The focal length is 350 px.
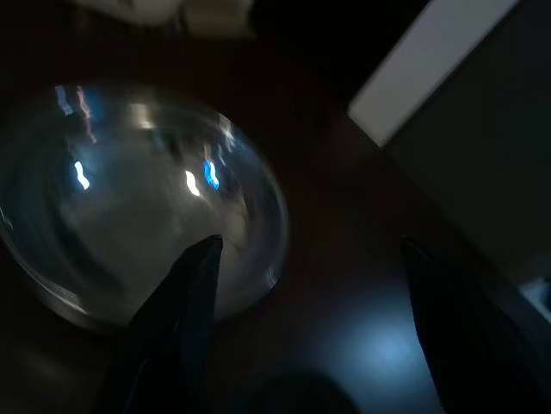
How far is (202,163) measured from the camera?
9.56 inches

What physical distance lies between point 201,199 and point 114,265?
0.073 m

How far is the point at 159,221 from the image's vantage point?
0.708ft

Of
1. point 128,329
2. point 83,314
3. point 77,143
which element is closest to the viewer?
point 128,329

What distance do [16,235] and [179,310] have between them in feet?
0.411

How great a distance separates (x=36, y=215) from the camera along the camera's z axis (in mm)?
169

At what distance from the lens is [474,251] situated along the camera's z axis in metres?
0.476

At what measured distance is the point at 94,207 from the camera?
0.196m

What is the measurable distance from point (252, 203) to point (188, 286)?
0.160 m

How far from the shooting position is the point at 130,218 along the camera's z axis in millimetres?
207

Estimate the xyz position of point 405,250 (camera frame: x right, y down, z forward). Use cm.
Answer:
(3.9, 1.5, 10.5)

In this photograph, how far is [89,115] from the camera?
212 mm

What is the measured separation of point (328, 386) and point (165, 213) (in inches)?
5.89

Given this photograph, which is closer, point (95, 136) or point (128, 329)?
point (128, 329)

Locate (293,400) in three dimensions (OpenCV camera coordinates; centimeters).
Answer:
(1.0, 11.4, 20.0)

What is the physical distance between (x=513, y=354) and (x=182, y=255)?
0.240 feet

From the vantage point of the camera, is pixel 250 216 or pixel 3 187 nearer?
pixel 3 187

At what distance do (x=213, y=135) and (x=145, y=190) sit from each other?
0.195 ft

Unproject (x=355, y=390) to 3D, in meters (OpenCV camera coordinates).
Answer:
(0.053, 0.123, 0.227)

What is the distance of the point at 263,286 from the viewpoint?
189 mm

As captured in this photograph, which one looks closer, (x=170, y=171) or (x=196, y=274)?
(x=196, y=274)

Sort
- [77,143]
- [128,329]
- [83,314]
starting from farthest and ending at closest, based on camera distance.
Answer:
[77,143] → [83,314] → [128,329]

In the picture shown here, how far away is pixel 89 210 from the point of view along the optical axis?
0.194m
